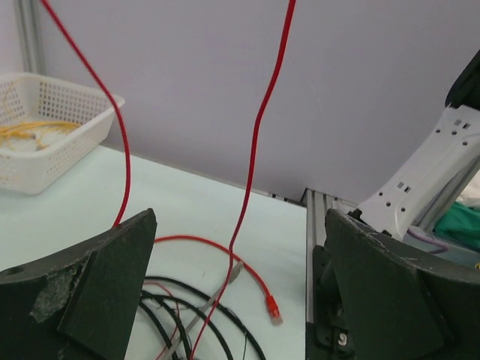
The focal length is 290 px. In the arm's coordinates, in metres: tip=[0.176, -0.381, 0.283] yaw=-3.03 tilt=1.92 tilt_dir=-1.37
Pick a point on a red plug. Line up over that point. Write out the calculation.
Red plug: pixel (272, 307)
Going straight down, the gripper lands: below the image
Gap right in the image ≈ 0.103 m
Gap up in the image ≈ 0.153 m
Image right, in the arm's axes = (cos(yaw), sin(yaw)) = (cos(-3.03), sin(-3.03)) = (-0.994, -0.111)
Image up, in the arm's axes = (-sin(yaw), cos(yaw)) = (0.111, -0.994)
Move = gap right × image right + gap up × image up = 0.103 × (-0.994, -0.111) + 0.153 × (0.111, -0.994) = (-0.085, -0.164) m
Target = tip + move = (0.176, -0.381) + (-0.085, -0.164) = (0.091, -0.545) m
Length of the move = √((-0.085)² + (-0.164)²) = 0.185 m
Already lined up (within 0.02 m)? 0.185 ≥ 0.02, so no
